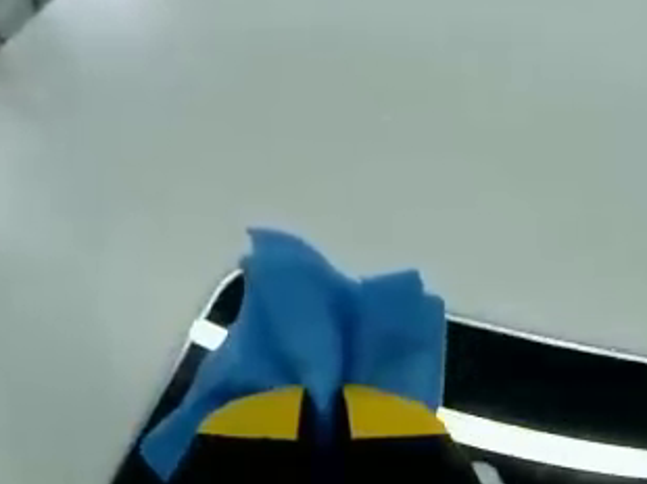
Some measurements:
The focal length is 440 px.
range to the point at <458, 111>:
19.3 centimeters
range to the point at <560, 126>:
17.3 centimeters
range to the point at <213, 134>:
22.8 centimeters
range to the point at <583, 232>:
14.6 centimeters
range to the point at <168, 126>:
24.4 centimeters
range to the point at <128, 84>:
29.1 centimeters
